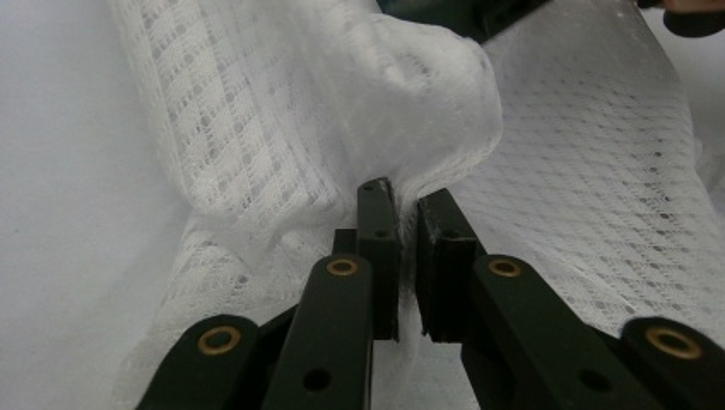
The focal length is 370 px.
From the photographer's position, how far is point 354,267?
2.90 inches

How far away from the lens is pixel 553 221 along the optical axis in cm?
15.3

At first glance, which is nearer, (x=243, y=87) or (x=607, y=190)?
(x=243, y=87)

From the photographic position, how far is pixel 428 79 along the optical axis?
93 millimetres

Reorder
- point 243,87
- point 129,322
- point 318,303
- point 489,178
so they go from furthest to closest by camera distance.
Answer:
point 489,178, point 243,87, point 129,322, point 318,303

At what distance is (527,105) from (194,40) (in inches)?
5.65

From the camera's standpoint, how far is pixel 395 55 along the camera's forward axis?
3.68 inches

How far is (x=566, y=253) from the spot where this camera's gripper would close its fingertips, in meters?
0.080

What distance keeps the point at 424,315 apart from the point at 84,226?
83mm

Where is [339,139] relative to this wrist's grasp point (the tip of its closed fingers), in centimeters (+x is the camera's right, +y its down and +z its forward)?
(-1.7, -2.2, 0.1)

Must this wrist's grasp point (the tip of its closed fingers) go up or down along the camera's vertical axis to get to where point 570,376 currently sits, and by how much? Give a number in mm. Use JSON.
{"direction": "down", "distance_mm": 20}

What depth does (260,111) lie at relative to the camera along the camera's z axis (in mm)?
107

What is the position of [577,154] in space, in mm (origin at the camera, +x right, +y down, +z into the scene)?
(97, -23, 167)

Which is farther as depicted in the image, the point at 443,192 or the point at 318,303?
the point at 443,192

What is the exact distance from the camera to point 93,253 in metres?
0.087

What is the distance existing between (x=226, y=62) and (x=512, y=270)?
9.1cm

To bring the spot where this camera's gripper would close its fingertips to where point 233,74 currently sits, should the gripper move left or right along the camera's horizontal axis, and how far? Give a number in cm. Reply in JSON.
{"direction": "left", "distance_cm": 4.6}

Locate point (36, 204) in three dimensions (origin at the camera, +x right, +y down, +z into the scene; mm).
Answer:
(-77, 0, 87)

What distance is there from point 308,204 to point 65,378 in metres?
0.066

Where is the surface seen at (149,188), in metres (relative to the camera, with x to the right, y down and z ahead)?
(-0.055, -0.004, 0.096)

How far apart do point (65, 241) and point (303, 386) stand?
7.4 centimetres

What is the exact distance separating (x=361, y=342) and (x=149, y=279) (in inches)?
2.43

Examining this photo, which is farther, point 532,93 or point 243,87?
point 532,93

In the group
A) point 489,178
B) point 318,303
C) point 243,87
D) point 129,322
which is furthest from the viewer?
point 489,178

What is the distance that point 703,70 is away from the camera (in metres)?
0.220

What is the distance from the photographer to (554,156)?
0.542ft

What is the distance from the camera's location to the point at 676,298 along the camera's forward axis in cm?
14.0
